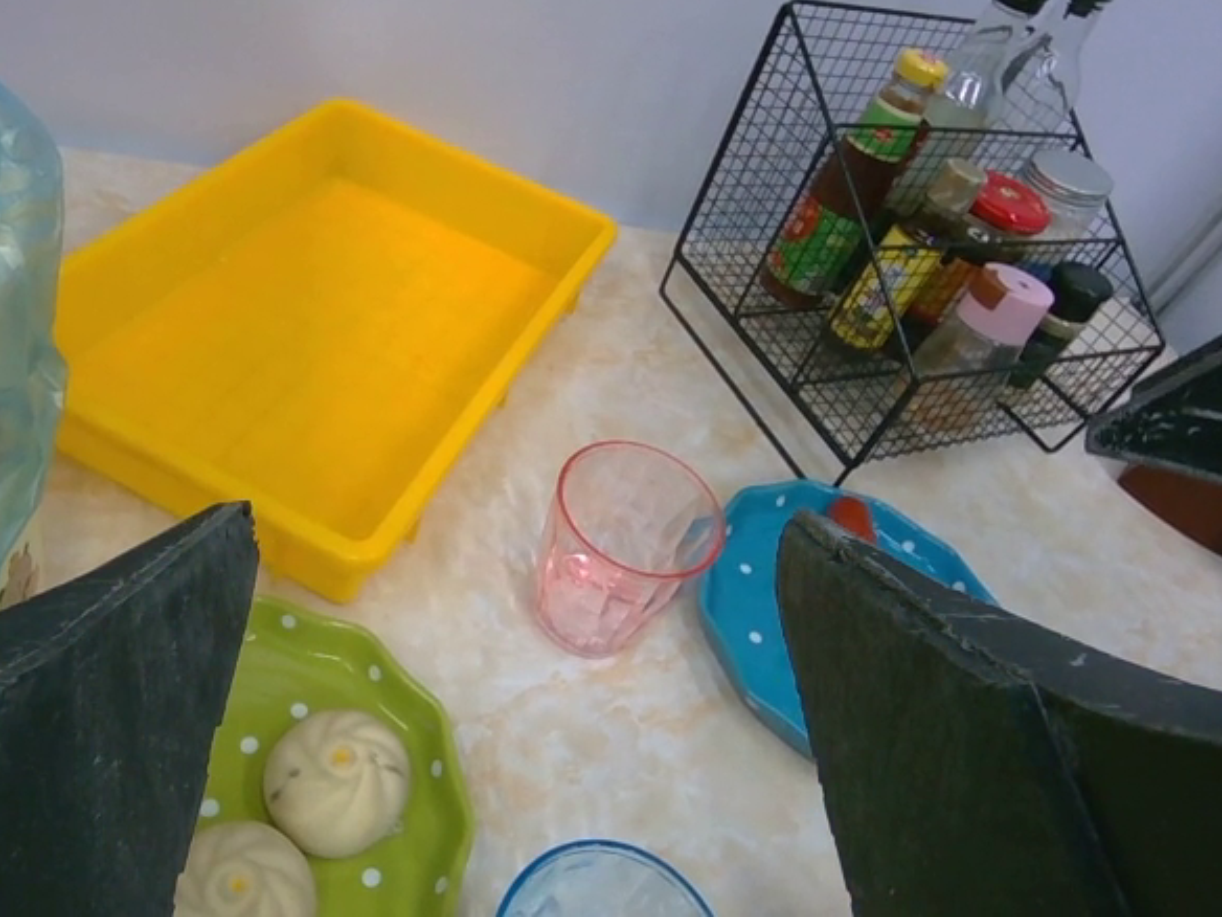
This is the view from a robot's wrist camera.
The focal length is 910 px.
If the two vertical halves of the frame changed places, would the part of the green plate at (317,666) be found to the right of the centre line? yes
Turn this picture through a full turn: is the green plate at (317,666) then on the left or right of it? left
